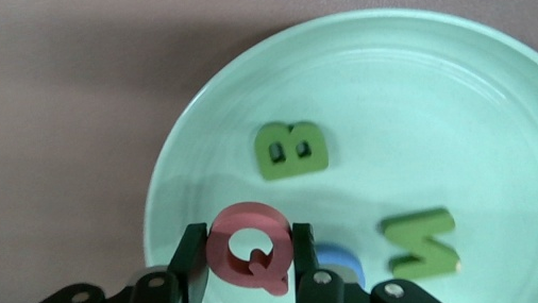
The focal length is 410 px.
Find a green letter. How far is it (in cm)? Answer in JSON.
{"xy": [420, 245], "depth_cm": 18.4}
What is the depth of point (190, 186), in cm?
18.4
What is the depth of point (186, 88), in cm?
18.9
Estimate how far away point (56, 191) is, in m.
0.20
